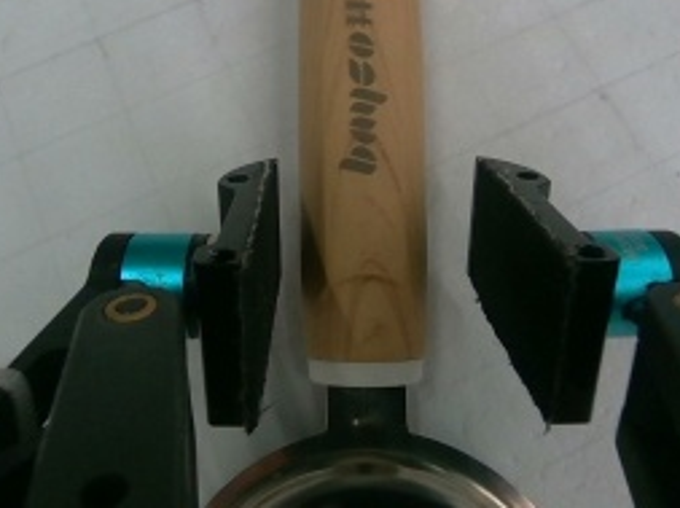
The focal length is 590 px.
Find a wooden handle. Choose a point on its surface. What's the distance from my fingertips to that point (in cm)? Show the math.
Where the fingertips would meet: pixel (362, 219), depth ≈ 11.2 cm
Wooden handle: pixel (361, 65), depth ≈ 10.6 cm
Forward = object depth − fingertip depth = 10.6 − 11.2 = -0.6 cm
Right of the fingertips ≈ -0.1 cm
Down from the fingertips ≈ -2.8 cm
Distance = √(forward² + right² + down²) = √((-0.6)² + (-0.1)² + (-2.8)²) = 2.9 cm
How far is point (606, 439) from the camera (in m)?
0.106
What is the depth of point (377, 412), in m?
0.086
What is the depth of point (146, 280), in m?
0.074
